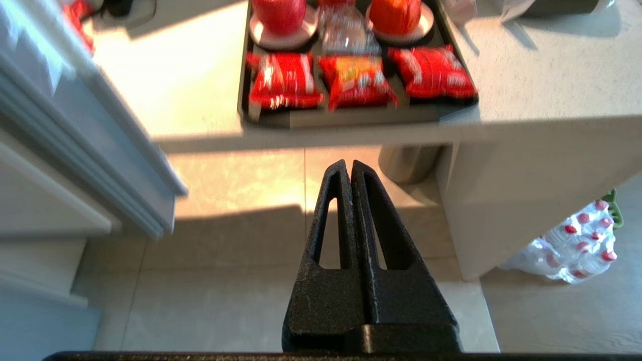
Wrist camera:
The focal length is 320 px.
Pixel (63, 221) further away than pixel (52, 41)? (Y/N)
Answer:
Y
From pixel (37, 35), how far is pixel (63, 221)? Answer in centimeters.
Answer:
19.9cm
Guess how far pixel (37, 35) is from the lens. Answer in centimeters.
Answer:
21.3cm
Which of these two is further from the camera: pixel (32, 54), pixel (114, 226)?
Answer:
pixel (114, 226)
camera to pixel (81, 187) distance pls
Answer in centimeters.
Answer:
28.7cm
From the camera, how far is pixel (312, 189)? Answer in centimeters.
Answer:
136.2cm
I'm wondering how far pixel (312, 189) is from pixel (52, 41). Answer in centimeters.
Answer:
115.7cm
